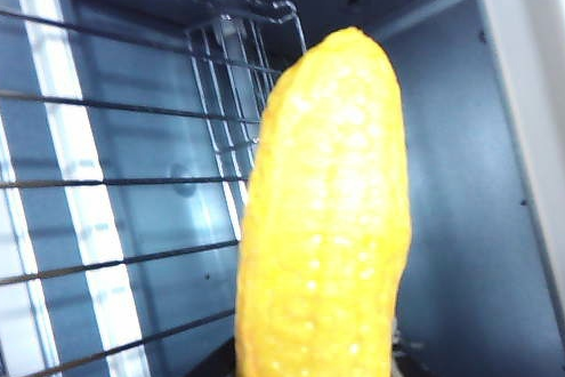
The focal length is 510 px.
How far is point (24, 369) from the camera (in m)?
0.190
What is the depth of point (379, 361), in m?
0.101
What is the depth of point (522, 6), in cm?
10.4
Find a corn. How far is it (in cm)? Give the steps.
Pixel: (324, 265)
Edges: (237, 273), (399, 285)
Size in the image = sqrt((399 - 237)^2 + (285 - 273)^2) = 162 px
True size: about 3.3 cm
Distance = focal length * true size / size in the image = 510 * 3.3 / 162 = 10.4 cm
